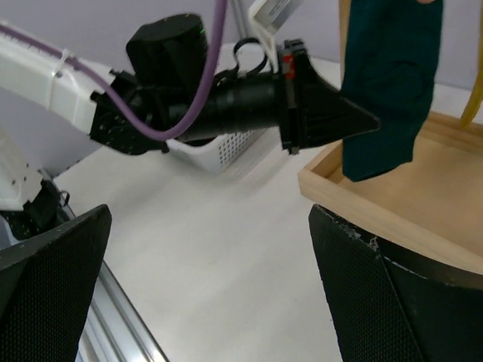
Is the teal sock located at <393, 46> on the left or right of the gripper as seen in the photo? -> right
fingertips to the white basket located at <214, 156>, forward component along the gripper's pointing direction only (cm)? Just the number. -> 30.4
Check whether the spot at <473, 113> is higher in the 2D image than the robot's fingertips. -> yes
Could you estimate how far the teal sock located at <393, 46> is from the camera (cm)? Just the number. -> 28.7
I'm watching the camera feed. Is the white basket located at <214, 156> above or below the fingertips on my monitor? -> above
